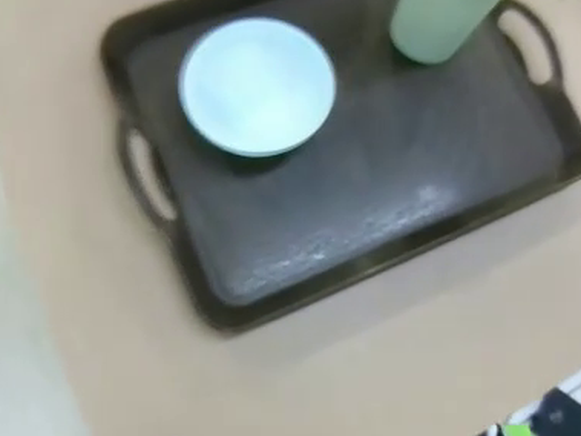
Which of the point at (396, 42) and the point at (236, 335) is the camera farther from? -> I think the point at (396, 42).
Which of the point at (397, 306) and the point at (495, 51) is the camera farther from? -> I think the point at (495, 51).
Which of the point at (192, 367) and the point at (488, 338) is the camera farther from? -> I think the point at (488, 338).
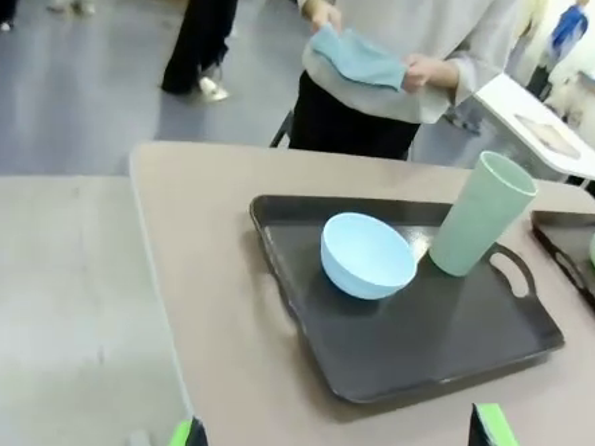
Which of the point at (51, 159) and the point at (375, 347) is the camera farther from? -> I think the point at (51, 159).
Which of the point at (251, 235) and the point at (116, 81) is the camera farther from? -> I think the point at (116, 81).
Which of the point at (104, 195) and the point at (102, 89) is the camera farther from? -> I think the point at (102, 89).
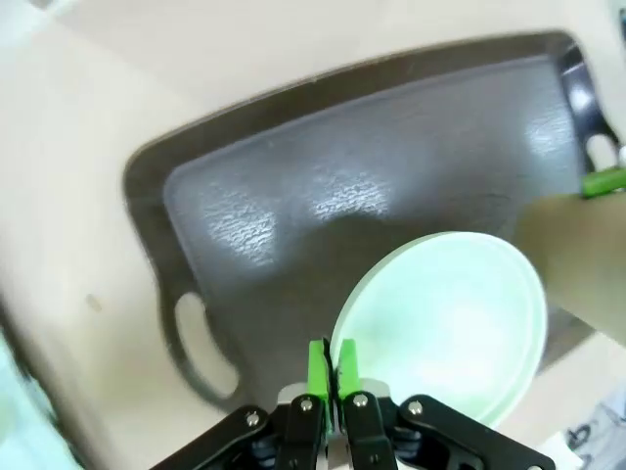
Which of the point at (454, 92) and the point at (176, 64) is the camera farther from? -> I think the point at (454, 92).
